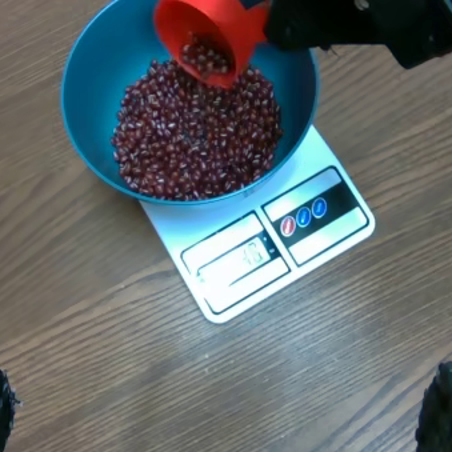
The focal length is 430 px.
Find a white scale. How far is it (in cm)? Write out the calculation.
Position in the image: (246, 242)
Opposite edges: (176, 267), (343, 169)
Size in the image = √((343 - 176)² + (267 - 169)²) = 194 px
Physical size ≈ 15.2 cm
Depth = focal length · physical size / size in the image = 430 · 15.2 / 194 = 33.7 cm
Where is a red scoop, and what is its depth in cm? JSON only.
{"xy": [216, 20], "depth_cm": 23.9}
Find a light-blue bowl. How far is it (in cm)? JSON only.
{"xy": [116, 47], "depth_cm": 31.6}
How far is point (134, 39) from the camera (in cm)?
32.4
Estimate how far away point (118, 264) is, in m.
0.357
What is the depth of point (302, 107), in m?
0.296
